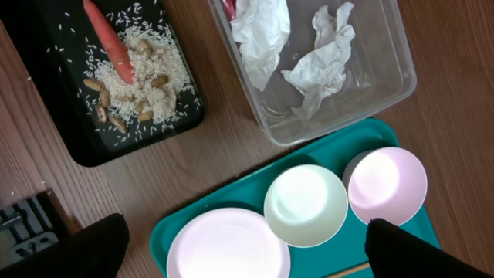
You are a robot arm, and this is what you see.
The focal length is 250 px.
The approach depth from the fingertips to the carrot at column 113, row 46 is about 26.9 centimeters.
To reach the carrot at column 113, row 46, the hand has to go left.
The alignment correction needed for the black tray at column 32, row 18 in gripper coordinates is 28.5 centimeters to the left and 7.2 centimeters up.
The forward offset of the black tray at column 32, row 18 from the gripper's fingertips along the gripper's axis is 29.4 centimeters.
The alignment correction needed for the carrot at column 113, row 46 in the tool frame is 17.2 centimeters to the left and 3.9 centimeters up.
